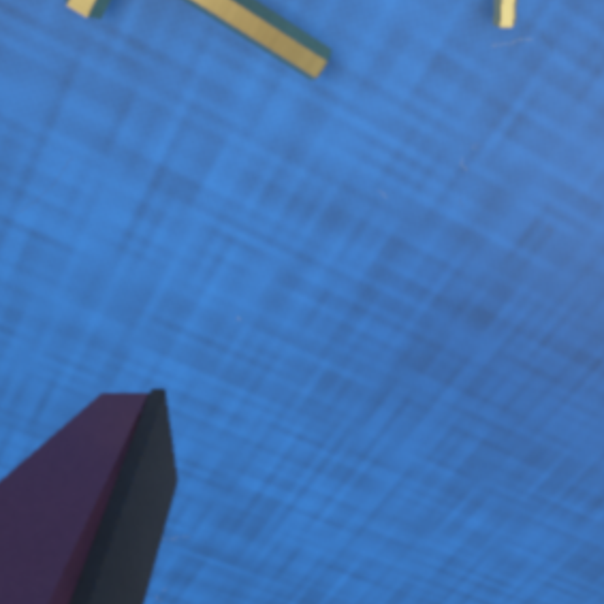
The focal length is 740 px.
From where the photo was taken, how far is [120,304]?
0.613ft

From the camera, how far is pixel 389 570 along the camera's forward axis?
0.782 ft

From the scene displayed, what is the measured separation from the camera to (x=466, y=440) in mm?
209

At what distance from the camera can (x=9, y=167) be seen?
0.551ft

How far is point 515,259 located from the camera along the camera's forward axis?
0.18 metres
